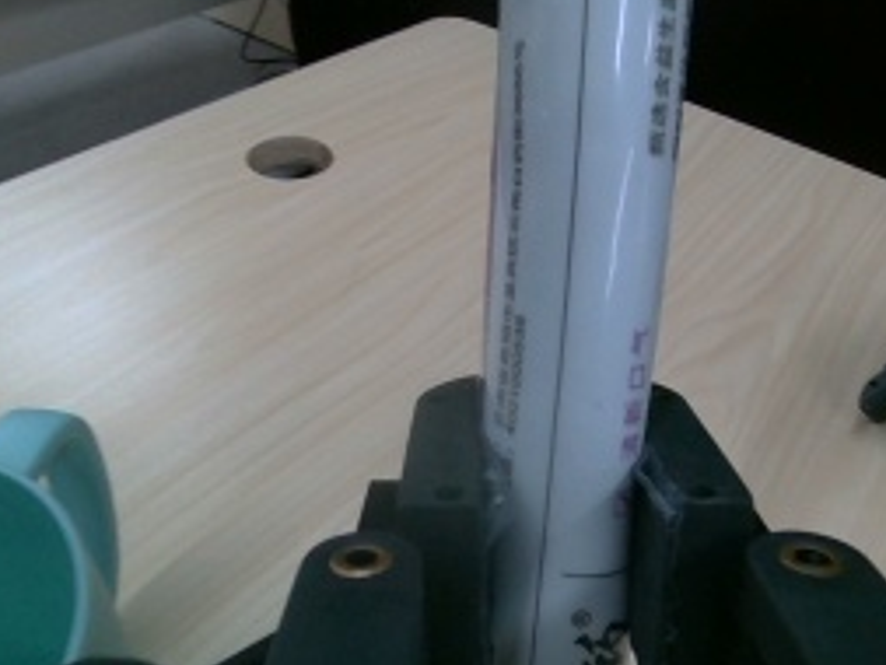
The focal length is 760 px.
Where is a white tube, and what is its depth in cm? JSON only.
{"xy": [593, 26], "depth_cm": 7.3}
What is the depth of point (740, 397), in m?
0.335
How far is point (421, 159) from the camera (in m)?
0.456
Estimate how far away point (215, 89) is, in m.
1.849
